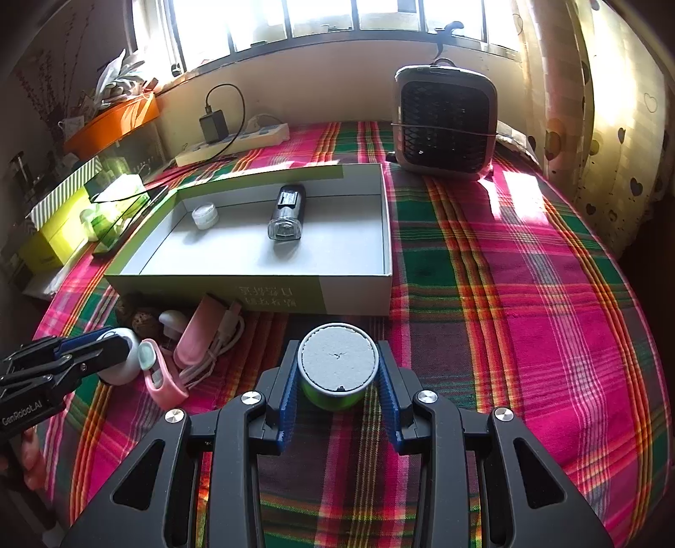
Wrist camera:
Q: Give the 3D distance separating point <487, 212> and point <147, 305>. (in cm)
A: 32.0
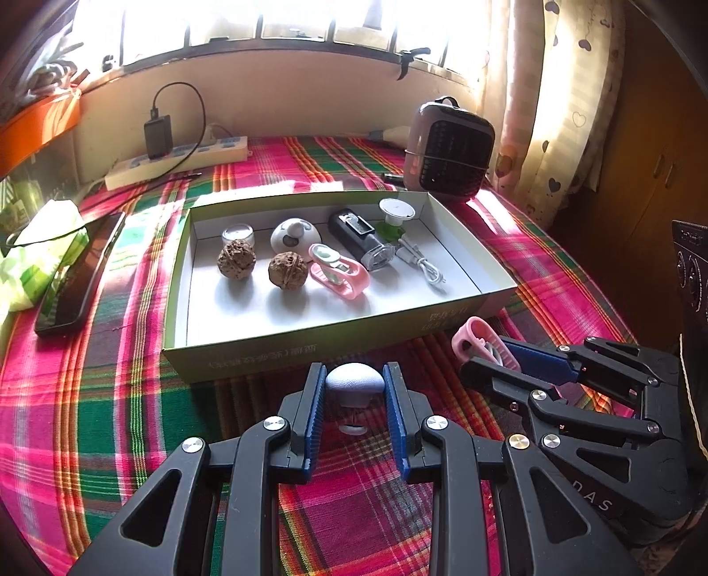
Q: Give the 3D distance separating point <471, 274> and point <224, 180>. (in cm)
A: 31.4
